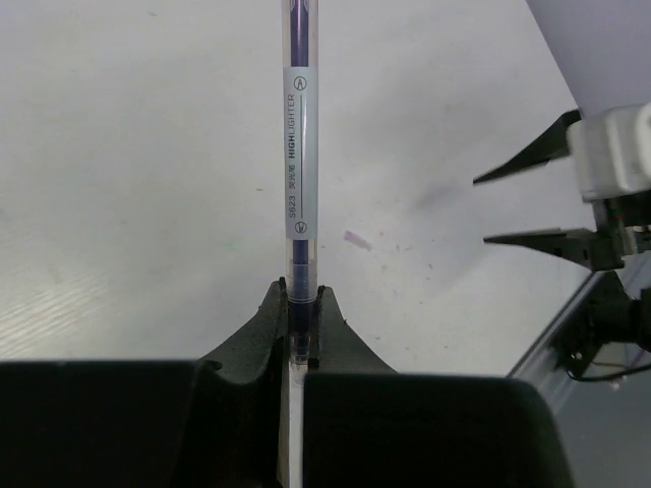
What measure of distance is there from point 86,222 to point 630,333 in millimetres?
668

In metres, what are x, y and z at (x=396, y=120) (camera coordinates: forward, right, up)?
(0.496, 0.090, 0.158)

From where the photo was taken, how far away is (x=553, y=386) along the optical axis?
0.550 meters

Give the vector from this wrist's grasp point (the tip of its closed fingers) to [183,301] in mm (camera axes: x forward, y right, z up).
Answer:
(202, -118, -31)

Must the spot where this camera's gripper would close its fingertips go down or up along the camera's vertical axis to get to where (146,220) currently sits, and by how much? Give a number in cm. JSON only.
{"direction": "up", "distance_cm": 4.1}

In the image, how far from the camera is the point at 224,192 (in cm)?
38.3

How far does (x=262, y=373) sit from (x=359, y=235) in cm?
38.0

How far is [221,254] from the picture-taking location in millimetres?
372

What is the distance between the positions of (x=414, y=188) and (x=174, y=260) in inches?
11.56

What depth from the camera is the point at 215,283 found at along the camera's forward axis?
0.366 metres

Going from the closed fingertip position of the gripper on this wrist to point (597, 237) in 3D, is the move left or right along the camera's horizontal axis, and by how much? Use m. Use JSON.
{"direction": "right", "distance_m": 0.175}

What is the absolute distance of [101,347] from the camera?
0.317 meters

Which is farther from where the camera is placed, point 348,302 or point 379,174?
point 379,174

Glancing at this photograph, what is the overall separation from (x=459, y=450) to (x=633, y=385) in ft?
2.639

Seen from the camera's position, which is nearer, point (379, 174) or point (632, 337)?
point (379, 174)

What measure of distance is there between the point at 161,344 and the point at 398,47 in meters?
0.455

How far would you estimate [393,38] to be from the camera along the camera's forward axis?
51.6 centimetres

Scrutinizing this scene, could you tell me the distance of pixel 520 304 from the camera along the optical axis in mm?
547

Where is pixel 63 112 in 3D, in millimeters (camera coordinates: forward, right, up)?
(330, -219, 113)

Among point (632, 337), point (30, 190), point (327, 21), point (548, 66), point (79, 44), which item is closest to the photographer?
point (30, 190)

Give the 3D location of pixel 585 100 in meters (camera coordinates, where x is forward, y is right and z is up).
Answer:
(0.725, 0.481, 0.270)

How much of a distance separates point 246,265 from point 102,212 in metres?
0.131

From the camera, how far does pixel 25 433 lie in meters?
0.031

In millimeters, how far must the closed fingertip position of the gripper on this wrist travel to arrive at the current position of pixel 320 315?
39

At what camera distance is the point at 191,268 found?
0.358 m

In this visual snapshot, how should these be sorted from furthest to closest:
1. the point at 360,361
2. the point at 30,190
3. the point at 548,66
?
the point at 548,66
the point at 30,190
the point at 360,361

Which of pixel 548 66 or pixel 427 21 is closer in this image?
pixel 427 21
